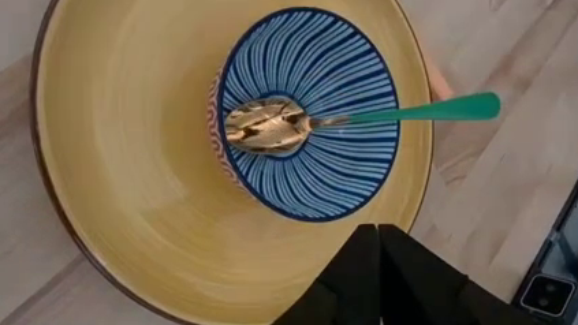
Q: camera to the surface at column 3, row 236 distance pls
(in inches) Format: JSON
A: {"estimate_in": 9.1}
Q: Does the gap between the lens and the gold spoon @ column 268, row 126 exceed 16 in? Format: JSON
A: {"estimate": false}
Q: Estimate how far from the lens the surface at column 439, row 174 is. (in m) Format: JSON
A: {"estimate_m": 0.390}
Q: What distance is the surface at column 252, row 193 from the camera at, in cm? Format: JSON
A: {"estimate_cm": 23.1}
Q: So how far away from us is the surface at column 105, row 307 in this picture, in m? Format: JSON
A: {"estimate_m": 0.251}
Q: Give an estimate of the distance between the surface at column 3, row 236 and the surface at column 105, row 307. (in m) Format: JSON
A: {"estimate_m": 0.062}
